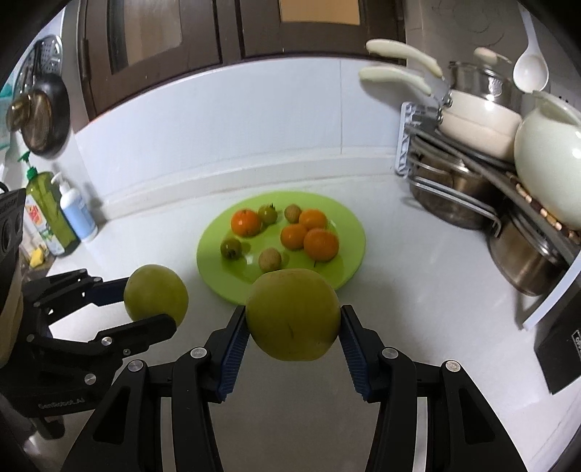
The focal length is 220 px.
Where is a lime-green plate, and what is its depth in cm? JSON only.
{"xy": [231, 279], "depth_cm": 25.0}
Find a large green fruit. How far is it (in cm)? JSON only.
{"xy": [293, 315], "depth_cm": 9.3}
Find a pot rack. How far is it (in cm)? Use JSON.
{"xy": [416, 118], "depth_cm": 33.2}
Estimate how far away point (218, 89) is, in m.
0.30
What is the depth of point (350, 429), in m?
0.14
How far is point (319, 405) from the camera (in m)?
0.16
